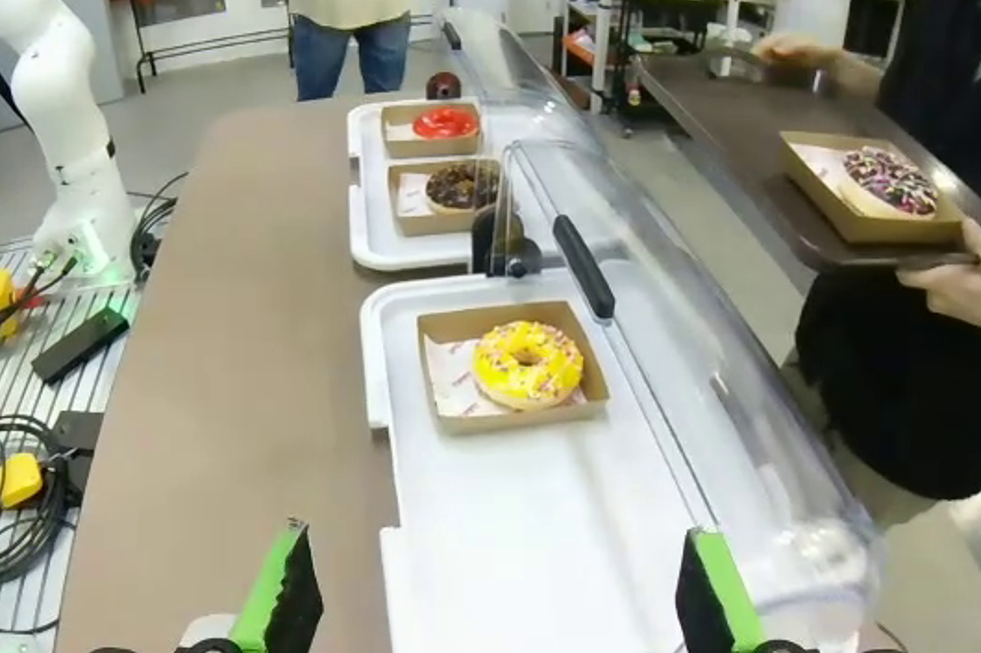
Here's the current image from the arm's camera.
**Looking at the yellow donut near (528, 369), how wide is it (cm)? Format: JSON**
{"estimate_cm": 8.9}

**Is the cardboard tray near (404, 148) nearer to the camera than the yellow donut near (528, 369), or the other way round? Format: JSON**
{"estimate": "yellow donut"}

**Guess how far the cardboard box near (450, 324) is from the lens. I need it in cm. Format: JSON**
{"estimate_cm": 61.4}

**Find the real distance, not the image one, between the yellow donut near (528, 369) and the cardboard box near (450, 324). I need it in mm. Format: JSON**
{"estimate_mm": 101}

